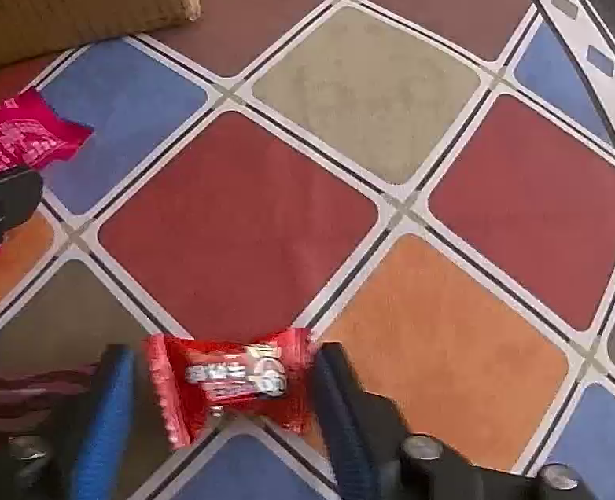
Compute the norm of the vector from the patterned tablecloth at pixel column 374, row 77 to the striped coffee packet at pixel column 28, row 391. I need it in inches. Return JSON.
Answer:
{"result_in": 6.1}
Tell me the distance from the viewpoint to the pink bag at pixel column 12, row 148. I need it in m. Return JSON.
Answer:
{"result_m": 0.127}
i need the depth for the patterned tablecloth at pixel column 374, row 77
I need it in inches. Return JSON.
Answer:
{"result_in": 6.7}
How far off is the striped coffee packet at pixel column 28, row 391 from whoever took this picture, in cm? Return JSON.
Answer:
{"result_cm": 11.5}
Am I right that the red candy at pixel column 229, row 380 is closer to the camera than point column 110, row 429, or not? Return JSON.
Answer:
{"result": false}
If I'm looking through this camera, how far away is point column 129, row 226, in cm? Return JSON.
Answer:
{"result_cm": 14.6}
